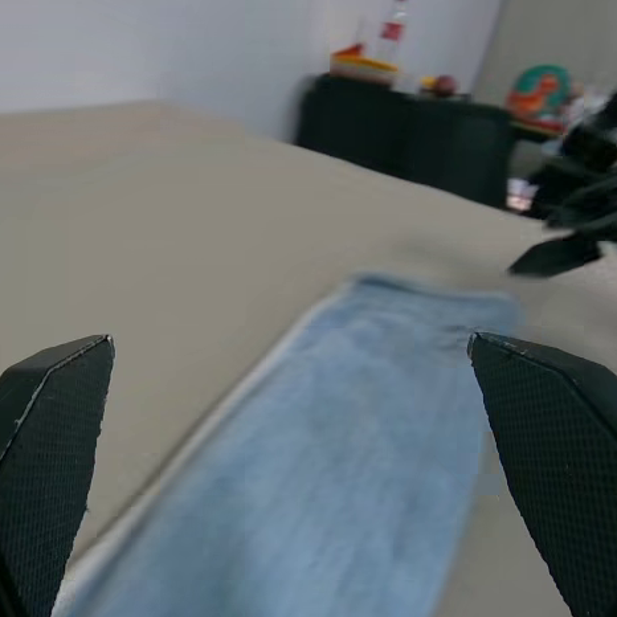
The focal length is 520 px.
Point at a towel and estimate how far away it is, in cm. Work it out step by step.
Pixel: (319, 509)
Endpoints: (223, 409), (444, 584)
Size in the image = sqrt((444 - 223)**2 + (584 - 409)**2) = 282 px
Real size ~ 11.3 cm
Distance = focal length * real size / size in the image = 520 * 11.3 / 282 = 20.8 cm
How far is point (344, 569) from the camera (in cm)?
17.8
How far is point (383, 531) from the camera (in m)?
0.20
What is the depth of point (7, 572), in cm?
6.1
